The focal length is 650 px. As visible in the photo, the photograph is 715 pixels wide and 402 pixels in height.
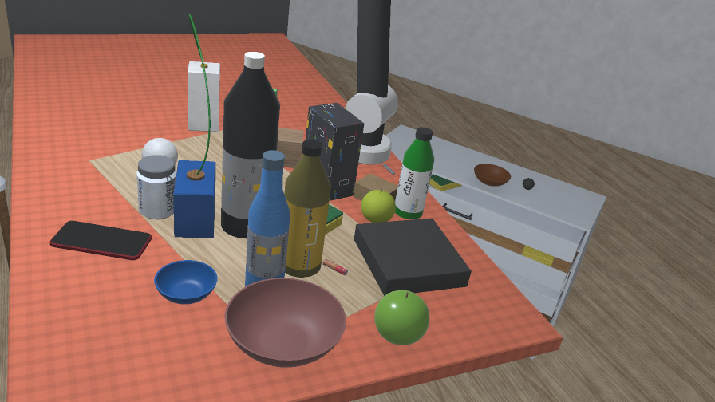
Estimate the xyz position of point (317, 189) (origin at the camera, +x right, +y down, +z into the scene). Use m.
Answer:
(-0.060, -0.017, 0.970)

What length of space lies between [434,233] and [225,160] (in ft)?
1.246

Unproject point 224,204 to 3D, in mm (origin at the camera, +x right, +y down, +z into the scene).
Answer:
(-224, 6, 1101)

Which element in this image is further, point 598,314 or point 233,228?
point 598,314

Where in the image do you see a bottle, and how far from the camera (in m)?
[307, 211], 0.982 m

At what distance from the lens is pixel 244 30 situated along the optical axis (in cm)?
202.0

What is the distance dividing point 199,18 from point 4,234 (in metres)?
0.913

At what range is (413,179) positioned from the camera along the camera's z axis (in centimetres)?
119.4

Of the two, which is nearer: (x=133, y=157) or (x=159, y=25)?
(x=133, y=157)

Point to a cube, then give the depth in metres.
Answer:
(290, 146), 1.321 metres

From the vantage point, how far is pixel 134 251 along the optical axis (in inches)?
40.81

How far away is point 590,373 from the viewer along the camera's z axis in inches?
88.61

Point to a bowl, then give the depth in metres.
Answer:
[185,281], 0.996 metres

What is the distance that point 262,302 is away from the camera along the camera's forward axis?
95.2 centimetres

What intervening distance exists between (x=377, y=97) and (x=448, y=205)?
103.8cm

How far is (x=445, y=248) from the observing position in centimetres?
111.0

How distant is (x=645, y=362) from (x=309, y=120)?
1.729 m

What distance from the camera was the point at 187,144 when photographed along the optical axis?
1.374 metres

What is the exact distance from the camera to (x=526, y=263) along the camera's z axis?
7.180ft

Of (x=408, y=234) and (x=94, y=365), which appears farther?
(x=408, y=234)
